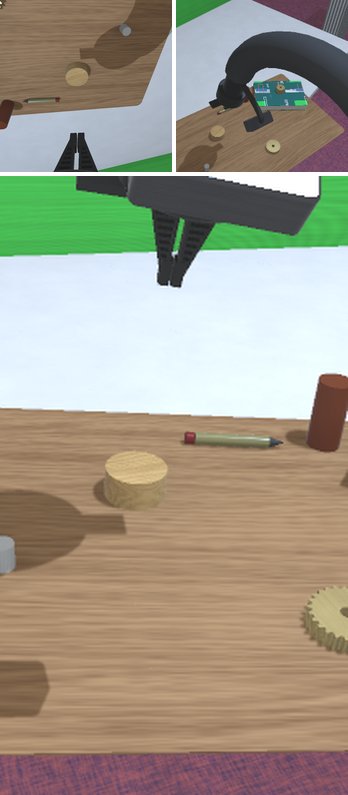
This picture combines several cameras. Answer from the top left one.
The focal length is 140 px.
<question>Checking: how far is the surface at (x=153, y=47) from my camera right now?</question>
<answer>~29.6 cm</answer>
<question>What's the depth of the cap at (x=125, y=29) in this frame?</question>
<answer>~24.6 cm</answer>
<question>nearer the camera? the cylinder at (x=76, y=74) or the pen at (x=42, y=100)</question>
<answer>the cylinder</answer>
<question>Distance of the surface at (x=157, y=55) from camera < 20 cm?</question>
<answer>no</answer>
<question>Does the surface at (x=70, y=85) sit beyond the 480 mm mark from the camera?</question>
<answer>no</answer>
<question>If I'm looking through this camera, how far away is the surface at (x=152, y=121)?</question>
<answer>~48.3 cm</answer>
